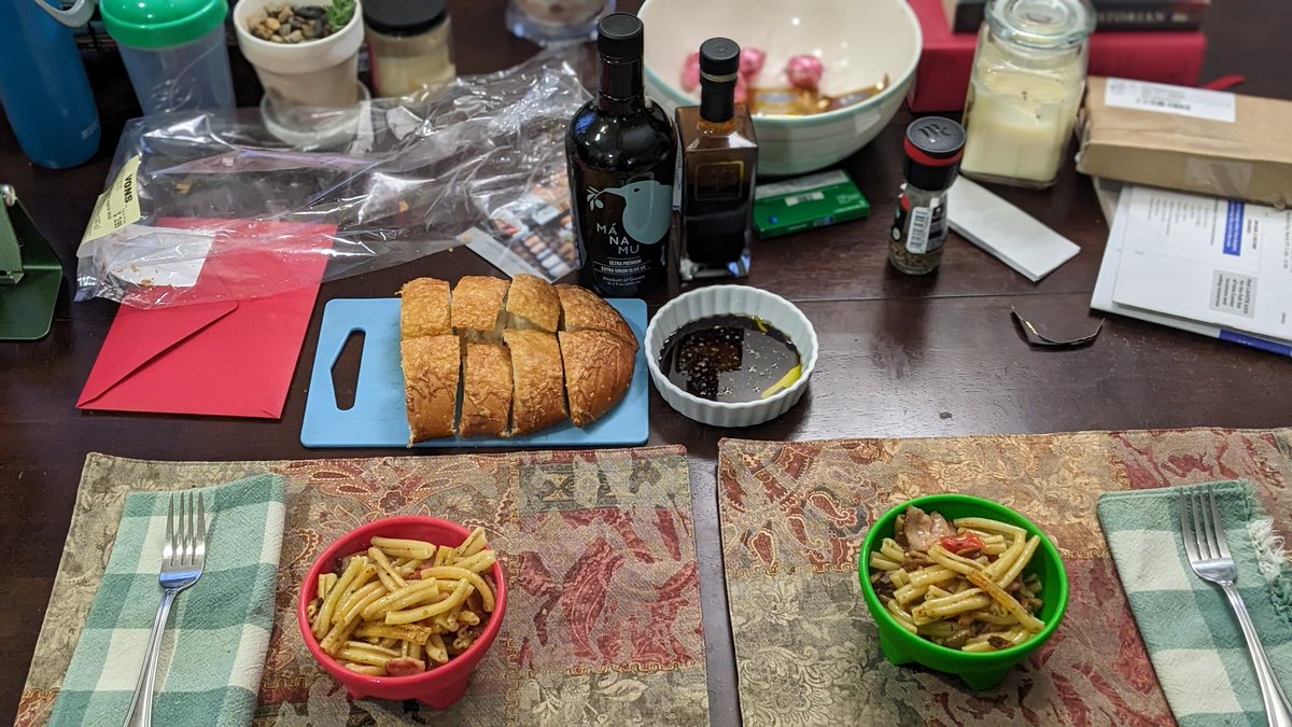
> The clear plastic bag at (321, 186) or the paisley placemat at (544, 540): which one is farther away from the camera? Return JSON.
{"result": "clear plastic bag"}
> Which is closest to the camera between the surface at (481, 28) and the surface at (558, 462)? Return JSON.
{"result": "surface at (558, 462)"}
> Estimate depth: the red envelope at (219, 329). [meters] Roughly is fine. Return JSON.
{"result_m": 1.5}
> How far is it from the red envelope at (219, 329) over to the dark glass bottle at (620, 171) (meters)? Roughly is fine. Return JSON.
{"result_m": 0.4}
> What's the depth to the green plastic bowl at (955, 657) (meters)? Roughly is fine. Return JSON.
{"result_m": 1.2}
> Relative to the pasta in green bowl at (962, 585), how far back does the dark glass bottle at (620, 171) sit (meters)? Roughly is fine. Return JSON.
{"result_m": 0.2}
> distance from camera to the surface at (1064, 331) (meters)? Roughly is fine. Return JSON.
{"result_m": 1.5}
